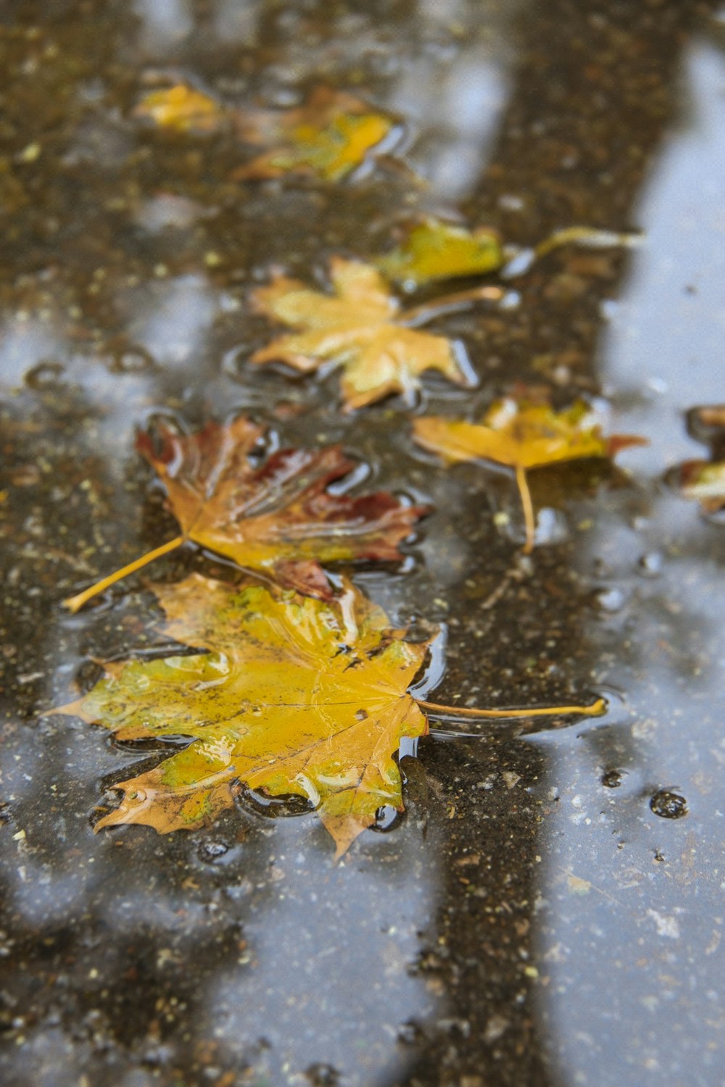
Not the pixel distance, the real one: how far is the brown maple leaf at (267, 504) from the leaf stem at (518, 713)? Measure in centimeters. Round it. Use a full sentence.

The segment joining the brown maple leaf at (267, 504) and the leaf stem at (518, 713) has a length of 11 cm.

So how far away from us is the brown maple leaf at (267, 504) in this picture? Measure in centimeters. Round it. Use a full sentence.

Measured from the camera, the brown maple leaf at (267, 504) is 44 cm away.

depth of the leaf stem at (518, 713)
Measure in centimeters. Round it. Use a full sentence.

The camera's distance to the leaf stem at (518, 713) comes out to 41 cm.

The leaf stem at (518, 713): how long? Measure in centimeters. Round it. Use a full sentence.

Based on the photo, the length of the leaf stem at (518, 713) is estimated at 6 cm.

